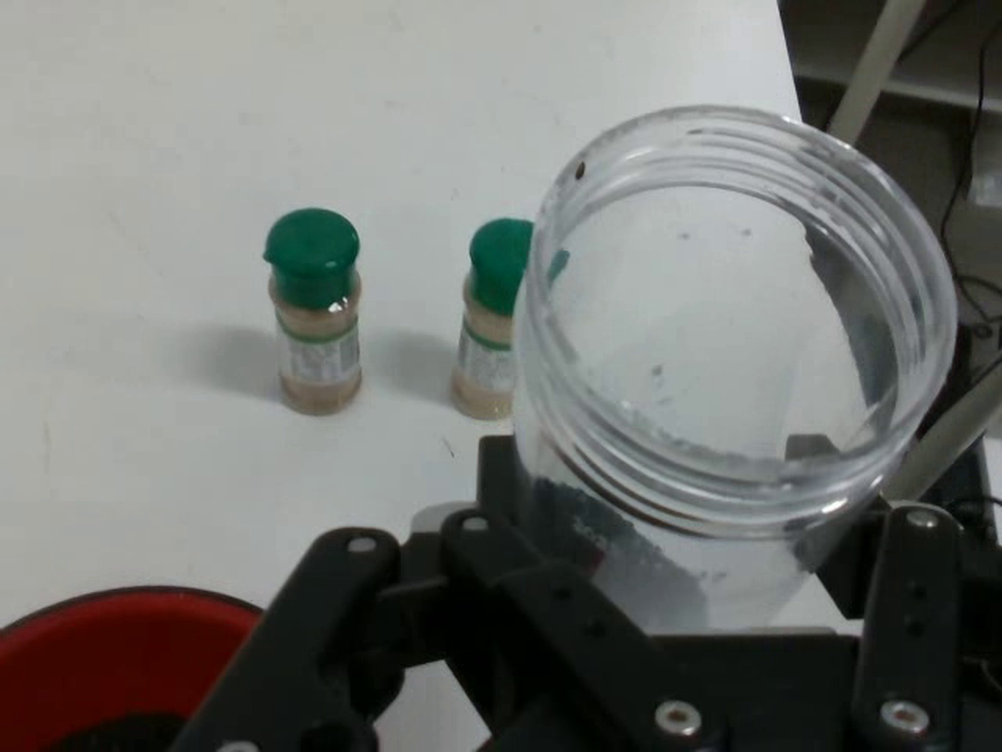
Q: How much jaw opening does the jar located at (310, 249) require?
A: 3.3 centimeters
